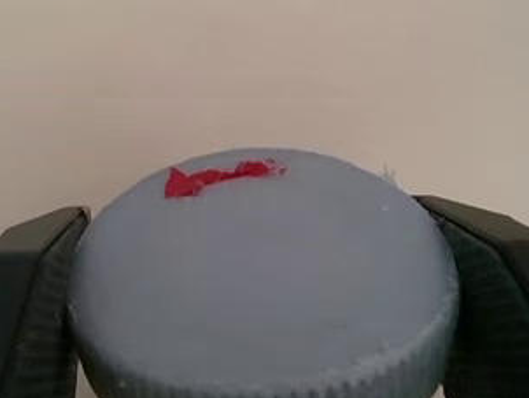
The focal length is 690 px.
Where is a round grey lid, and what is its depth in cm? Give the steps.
Position in the image: (265, 272)
Edge pixels: (69, 305), (458, 305)
Apparent size = 458 - 69 = 389 px
Real size: about 4.4 cm
Depth = focal length * real size / apparent size = 690 * 4.4 / 389 = 7.8 cm
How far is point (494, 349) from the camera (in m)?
0.073
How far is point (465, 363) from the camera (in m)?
0.081
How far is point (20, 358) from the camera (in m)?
0.064
